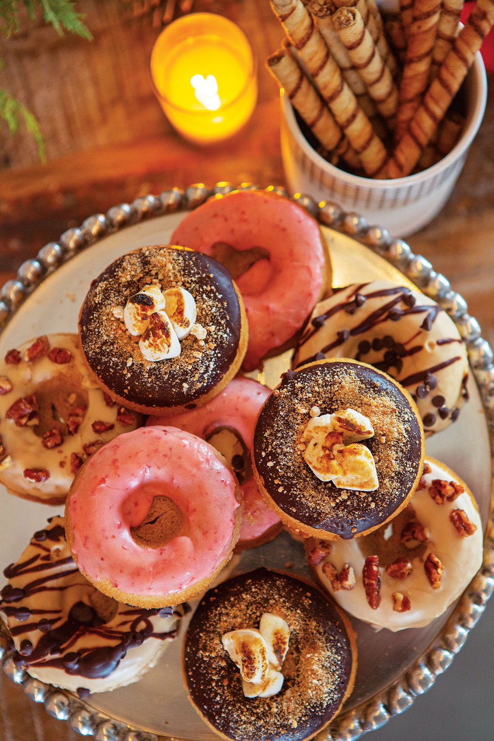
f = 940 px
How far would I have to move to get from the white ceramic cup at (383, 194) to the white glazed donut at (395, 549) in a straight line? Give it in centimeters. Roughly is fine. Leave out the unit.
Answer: 18
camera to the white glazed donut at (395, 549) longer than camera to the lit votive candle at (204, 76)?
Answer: Nope.
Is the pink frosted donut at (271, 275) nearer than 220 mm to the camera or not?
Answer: Nope.
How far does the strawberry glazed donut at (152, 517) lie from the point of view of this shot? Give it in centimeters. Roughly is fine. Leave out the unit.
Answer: 42
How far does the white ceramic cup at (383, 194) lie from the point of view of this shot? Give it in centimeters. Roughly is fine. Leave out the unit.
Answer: 46
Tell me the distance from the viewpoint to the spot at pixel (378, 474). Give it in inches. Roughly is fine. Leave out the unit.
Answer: 16
